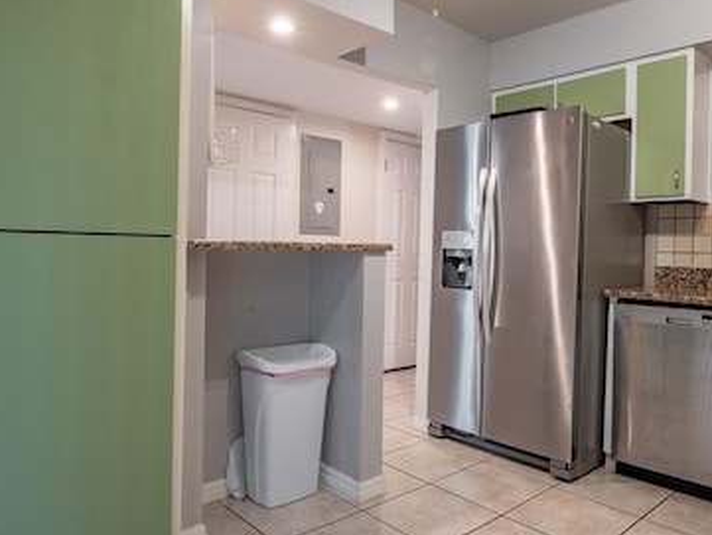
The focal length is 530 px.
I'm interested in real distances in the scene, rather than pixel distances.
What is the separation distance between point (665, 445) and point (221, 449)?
2.02 m

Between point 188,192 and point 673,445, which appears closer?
point 188,192

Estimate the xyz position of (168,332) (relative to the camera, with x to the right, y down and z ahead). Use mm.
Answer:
(-572, 199, 1722)

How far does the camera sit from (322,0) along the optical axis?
2064 millimetres

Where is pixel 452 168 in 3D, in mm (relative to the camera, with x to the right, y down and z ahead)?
(563, -565, 2986)

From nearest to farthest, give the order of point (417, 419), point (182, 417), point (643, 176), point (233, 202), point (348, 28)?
point (182, 417) < point (348, 28) < point (643, 176) < point (417, 419) < point (233, 202)

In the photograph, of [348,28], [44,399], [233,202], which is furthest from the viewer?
[233,202]

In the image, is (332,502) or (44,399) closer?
(44,399)

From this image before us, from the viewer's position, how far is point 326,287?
2.53 m

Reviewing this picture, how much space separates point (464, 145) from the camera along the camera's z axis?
115 inches

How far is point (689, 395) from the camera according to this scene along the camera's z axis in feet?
7.60

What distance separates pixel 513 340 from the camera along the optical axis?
2696 millimetres

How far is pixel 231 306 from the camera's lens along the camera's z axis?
7.96ft

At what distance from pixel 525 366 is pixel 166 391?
67.9 inches

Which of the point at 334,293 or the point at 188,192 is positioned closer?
the point at 188,192

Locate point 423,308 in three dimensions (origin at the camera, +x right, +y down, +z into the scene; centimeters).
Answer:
(42, 25, 319)

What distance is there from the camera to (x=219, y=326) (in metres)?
2.40

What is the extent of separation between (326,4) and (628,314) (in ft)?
6.51

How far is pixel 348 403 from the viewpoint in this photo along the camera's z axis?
7.80 feet

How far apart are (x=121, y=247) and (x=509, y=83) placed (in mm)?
2652

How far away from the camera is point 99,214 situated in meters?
1.57

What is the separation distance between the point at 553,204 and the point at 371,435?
1.38 metres

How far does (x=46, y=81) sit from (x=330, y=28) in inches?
46.8
